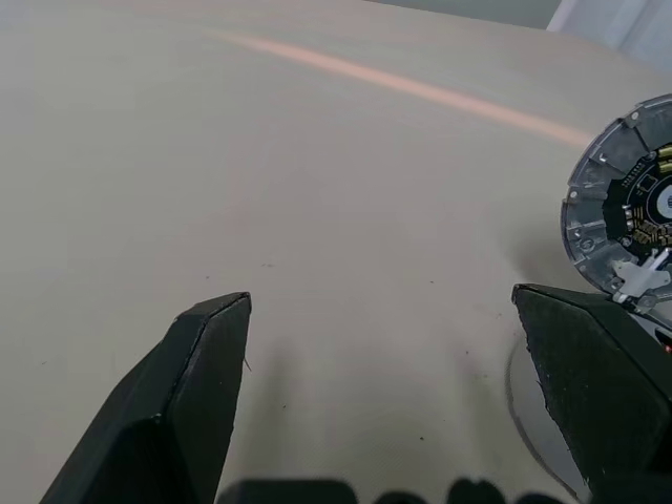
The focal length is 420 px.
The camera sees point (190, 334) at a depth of 7.4 centimeters.
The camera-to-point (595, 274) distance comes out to 17.8 centimeters.
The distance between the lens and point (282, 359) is 15.1 centimeters.
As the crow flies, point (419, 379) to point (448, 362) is 1.7 centimeters.
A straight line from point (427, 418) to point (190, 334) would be 10.4 centimeters long.
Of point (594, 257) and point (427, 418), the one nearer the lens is point (427, 418).
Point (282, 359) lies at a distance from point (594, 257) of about 14.0 centimeters.
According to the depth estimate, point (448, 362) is 16.7 centimeters from the camera.
